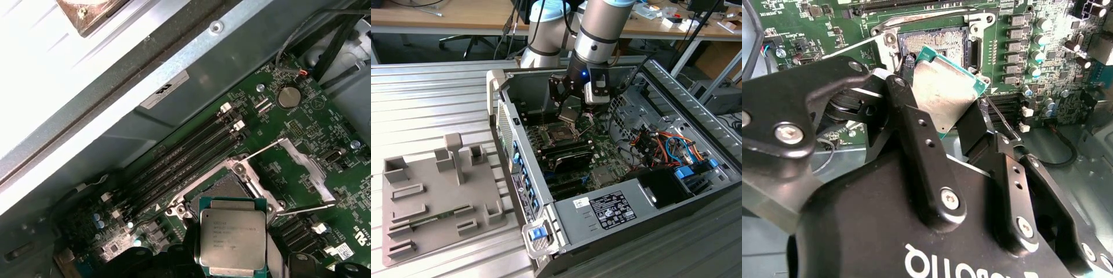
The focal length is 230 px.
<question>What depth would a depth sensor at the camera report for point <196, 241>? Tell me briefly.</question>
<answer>The z-distance from the camera to point <196, 241> is 5 in.</answer>
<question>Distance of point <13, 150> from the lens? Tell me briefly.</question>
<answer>The camera sees point <13, 150> at a depth of 4 in.</answer>
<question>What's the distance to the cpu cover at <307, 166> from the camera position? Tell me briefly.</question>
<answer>From the lens, the cpu cover at <307, 166> is about 6 in away.</answer>
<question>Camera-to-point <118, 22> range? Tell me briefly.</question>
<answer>The camera is separated from point <118, 22> by 11 in.</answer>
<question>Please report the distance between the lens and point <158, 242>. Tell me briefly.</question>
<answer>In this image, the depth of point <158, 242> is roughly 9 in.</answer>
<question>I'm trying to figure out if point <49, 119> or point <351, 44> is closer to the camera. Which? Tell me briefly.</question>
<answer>Checking point <49, 119> against point <351, 44>, the one with less depth is point <49, 119>.</answer>
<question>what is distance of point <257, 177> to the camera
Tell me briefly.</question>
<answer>In camera coordinates, point <257, 177> has a depth of 8 in.</answer>
